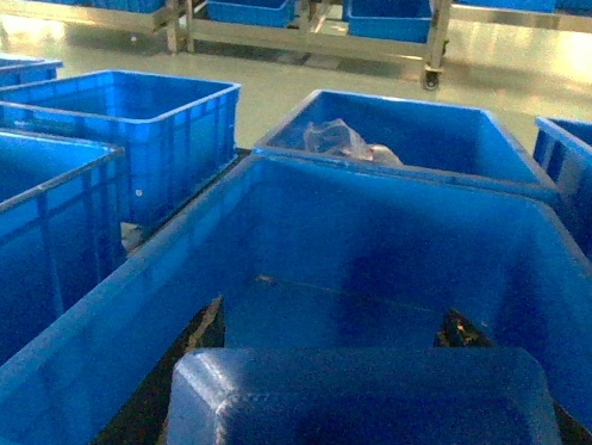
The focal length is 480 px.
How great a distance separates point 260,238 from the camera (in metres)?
0.576

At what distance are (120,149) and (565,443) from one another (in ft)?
1.754

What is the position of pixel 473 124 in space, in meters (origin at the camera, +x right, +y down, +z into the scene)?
(0.339, -0.187, 0.918)

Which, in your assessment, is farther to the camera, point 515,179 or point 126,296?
point 515,179

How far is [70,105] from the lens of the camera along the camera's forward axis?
931mm

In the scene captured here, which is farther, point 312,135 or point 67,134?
point 312,135

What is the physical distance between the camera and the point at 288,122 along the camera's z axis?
0.703 meters

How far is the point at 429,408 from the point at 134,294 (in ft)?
0.885

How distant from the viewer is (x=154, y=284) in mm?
329

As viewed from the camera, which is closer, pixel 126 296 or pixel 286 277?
pixel 126 296

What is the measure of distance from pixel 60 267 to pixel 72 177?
8.8cm

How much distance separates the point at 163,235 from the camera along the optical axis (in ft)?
1.159

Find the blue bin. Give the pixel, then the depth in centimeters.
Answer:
(124,316), 29.5 centimeters

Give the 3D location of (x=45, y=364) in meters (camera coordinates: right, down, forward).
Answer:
(-0.120, 0.068, 0.227)

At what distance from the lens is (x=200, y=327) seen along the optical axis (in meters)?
0.102

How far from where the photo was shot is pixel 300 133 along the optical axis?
2.541 feet

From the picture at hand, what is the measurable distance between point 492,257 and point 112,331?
403 millimetres

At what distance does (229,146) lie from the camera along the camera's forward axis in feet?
3.310
